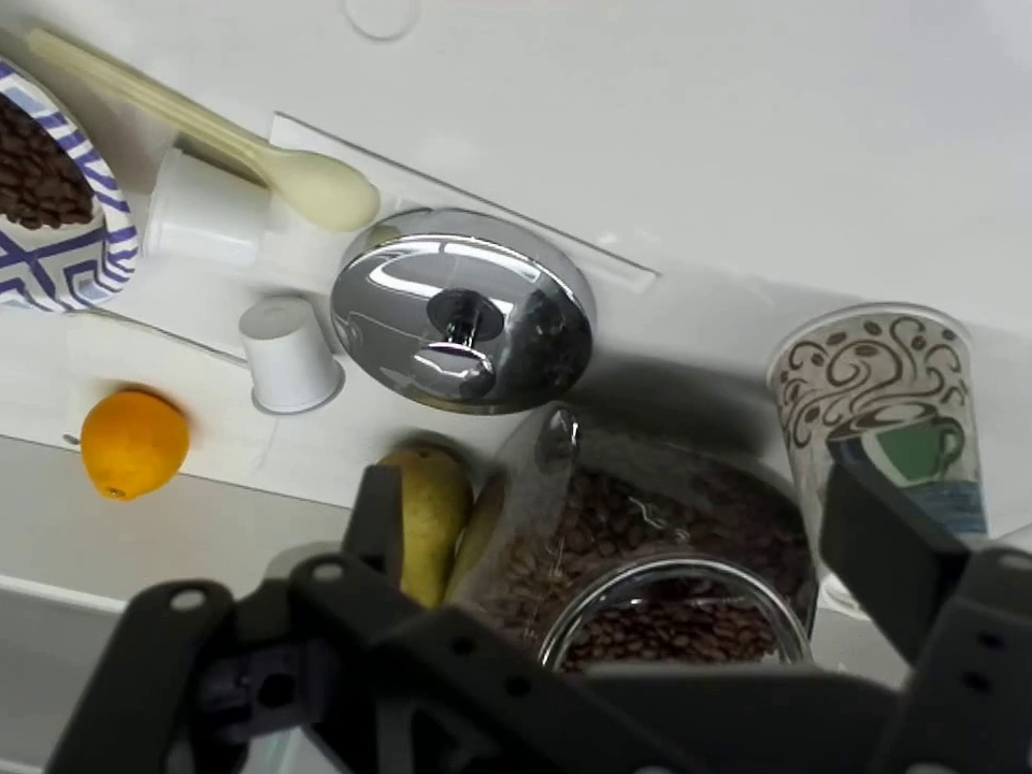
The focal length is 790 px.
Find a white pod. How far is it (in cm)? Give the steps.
Pixel: (290, 355)
Endpoints: (279, 293), (303, 411)
Apparent size = sqrt((303 - 279)^2 + (411 - 293)^2) = 120 px
True size: about 6.3 cm
Depth = focal length * true size / apparent size = 790 * 6.3 / 120 = 41.5 cm
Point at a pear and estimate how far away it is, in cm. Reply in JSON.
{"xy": [431, 521], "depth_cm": 45.3}
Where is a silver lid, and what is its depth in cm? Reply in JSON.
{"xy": [462, 312], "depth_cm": 36.3}
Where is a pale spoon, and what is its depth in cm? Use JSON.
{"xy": [324, 187], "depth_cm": 33.5}
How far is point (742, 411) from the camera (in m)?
0.41
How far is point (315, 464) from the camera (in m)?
0.53
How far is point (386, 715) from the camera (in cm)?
9.7
